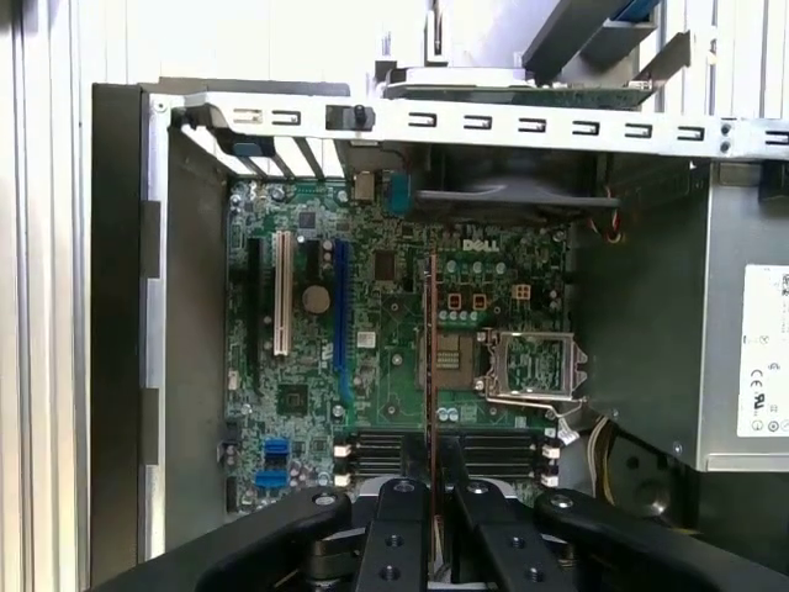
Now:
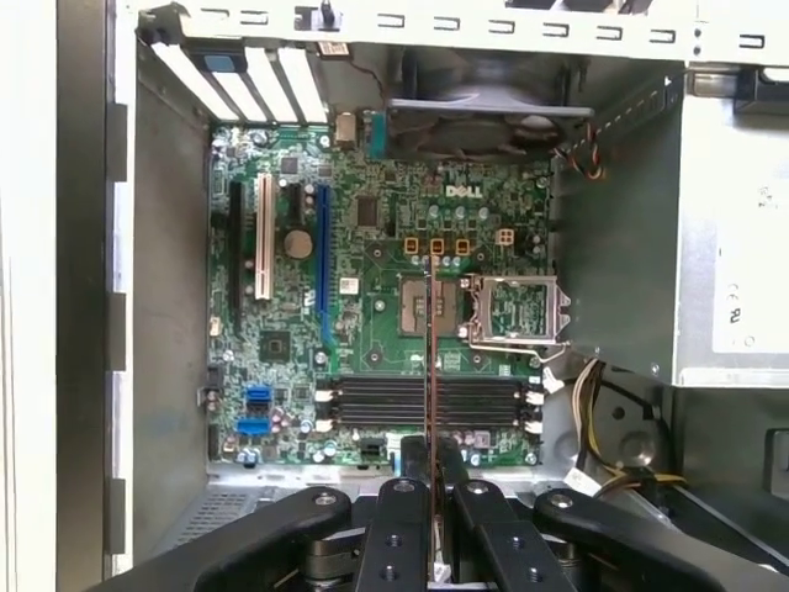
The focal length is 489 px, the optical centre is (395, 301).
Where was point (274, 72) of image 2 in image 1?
[297, 145]
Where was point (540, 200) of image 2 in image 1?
[556, 254]
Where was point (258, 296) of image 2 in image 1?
[276, 352]
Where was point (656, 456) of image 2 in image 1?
[670, 505]
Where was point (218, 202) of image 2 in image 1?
[236, 257]
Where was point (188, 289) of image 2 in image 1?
[207, 347]
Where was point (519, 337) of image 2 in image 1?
[535, 391]
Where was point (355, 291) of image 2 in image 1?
[372, 345]
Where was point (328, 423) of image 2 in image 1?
[346, 478]
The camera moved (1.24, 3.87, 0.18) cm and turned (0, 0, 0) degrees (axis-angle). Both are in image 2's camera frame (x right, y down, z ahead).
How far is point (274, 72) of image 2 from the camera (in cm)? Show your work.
Same point in image 1: (297, 145)
Lens distortion: small
With the camera's turn undone = (297, 145) rotated by (0, 0, 0) degrees = (297, 145)
Disparity in y = 145 - 72 = 73 px
Pixels from centre = 145 - 301 = -156 px
Depth = (focal length * move down - pixels from centre * move ahead) / disparity = (489 * 3.87 - (-156) * 0.18) / 73 = (1892.43 - (-28.08)) / 73 = 1920.51 / 73 = 26.3 cm
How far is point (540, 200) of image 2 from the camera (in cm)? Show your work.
Same point in image 1: (556, 254)
Lens distortion: small
With the camera's turn undone = (556, 254) rotated by (0, 0, 0) degrees = (556, 254)
Disparity in y = 254 - 200 = 54 px
Pixels from centre = 254 - 301 = -47 px
Depth = (focal length * move down - pixels from centre * move ahead) / disparity = (489 * 3.87 - (-47) * 0.18) / 54 = (1892.43 - (-8.46)) / 54 = 1900.89 / 54 = 35.2 cm
